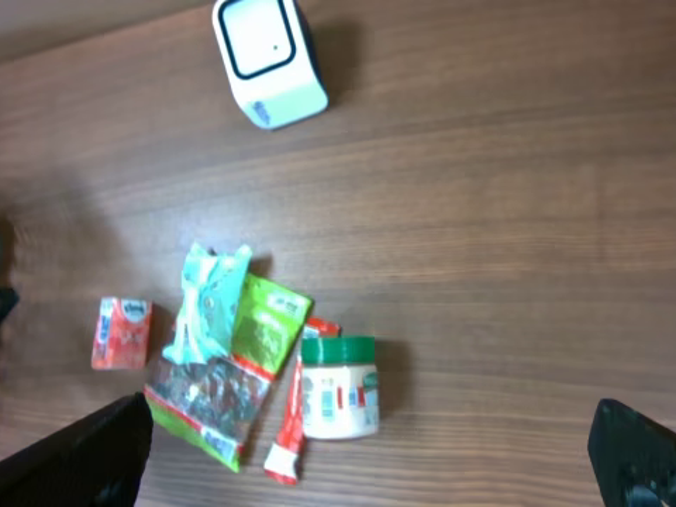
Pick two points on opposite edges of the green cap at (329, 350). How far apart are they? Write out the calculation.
True span ≈ 6.1 cm
Opposite edges: (301, 352), (373, 349)
Apparent span = √((373 − 301)² + (352 − 349)²) = 72 px
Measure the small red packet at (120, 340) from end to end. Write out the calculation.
True span ≈ 7.1 cm
Opposite edges: (117, 367), (126, 299)
Apparent span = √((126 − 117)² + (367 − 299)²) = 69 px
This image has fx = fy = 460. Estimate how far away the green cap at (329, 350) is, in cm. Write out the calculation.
Distance = focal length × true span / apparent span = 460 × 6.1 / 72 = 39.0 cm
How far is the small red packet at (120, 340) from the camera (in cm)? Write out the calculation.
Distance = focal length × true span / apparent span = 460 × 7.1 / 69 = 47.3 cm
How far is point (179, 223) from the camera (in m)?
0.534
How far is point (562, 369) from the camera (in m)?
0.383
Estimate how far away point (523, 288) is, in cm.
40.6
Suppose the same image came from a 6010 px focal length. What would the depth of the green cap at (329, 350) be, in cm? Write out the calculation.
Distance = focal length × true span / apparent span = 6010 × 6.1 / 72 = 509.2 cm
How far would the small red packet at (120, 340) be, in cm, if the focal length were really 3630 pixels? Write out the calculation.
Distance = focal length × true span / apparent span = 3630 × 7.1 / 69 = 373.5 cm
